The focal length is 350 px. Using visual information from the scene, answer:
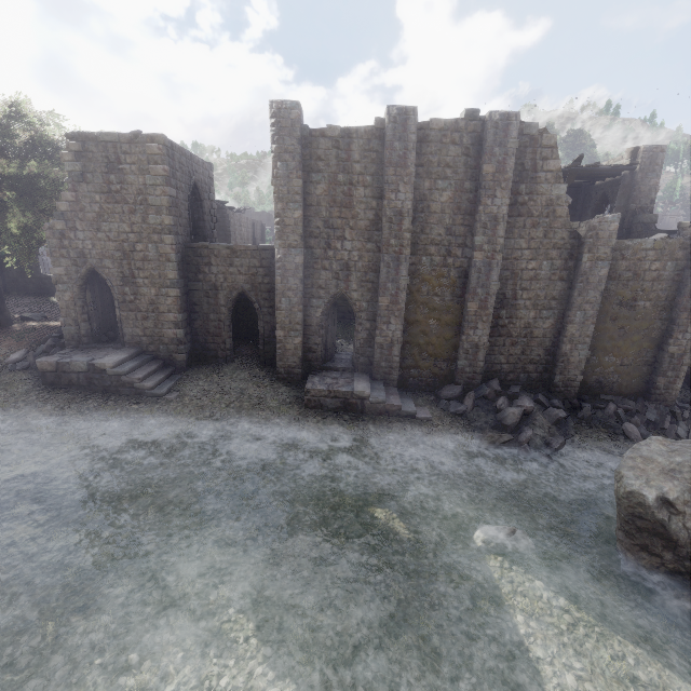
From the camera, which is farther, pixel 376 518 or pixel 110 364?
pixel 110 364

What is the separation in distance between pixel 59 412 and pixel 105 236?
8.13m

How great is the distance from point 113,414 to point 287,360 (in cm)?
780

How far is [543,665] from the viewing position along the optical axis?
25.0 ft

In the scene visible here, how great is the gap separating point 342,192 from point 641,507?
50.6 ft

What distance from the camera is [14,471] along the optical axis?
1157cm

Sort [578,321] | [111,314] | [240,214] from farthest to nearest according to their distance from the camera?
[240,214]
[111,314]
[578,321]

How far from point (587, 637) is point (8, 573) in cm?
1419

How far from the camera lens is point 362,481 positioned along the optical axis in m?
12.7

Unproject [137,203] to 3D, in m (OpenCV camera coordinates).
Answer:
(-9.51, -6.49, 15.80)

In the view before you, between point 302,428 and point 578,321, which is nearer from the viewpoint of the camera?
point 302,428

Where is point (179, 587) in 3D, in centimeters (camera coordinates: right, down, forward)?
(-404, 591, 842)

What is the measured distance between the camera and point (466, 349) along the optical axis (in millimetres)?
17266

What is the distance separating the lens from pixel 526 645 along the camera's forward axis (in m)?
8.00

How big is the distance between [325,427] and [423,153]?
12.8 meters

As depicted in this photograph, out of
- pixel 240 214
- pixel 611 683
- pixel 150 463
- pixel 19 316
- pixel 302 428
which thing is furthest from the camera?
pixel 240 214

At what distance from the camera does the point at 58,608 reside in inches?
311

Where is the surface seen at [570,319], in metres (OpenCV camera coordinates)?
(10.90, -1.28, 16.73)

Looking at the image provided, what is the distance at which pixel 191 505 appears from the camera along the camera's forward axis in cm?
1102

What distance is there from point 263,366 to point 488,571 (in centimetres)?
1371

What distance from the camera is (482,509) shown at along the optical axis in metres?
12.0

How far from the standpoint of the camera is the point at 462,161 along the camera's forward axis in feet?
50.2
